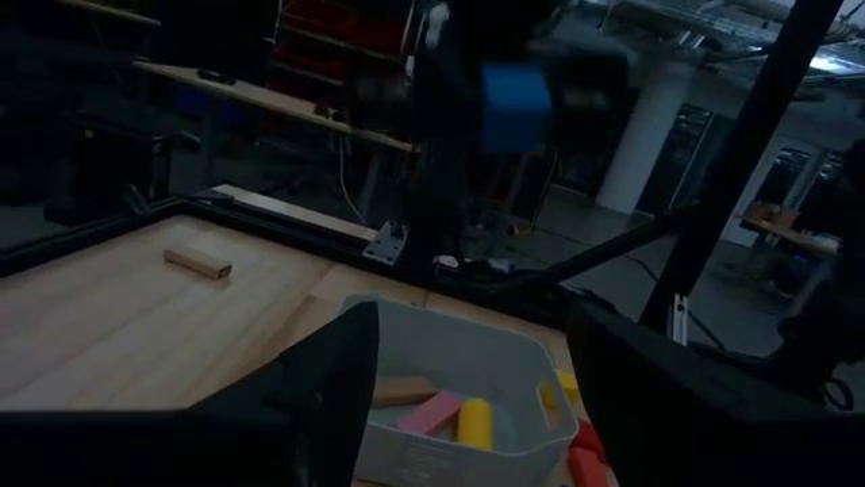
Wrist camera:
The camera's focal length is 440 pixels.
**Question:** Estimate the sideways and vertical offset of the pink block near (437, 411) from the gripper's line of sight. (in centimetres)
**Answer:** 1.0 left and 20.9 down

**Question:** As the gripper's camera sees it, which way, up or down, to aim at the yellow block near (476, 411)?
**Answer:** down

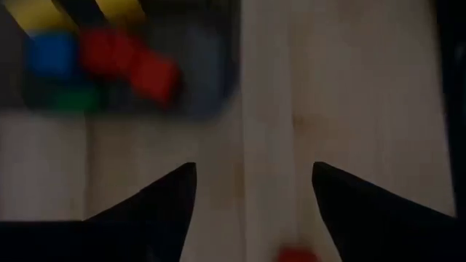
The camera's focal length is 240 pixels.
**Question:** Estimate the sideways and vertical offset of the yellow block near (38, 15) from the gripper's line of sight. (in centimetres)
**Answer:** 15.9 left and 7.9 up

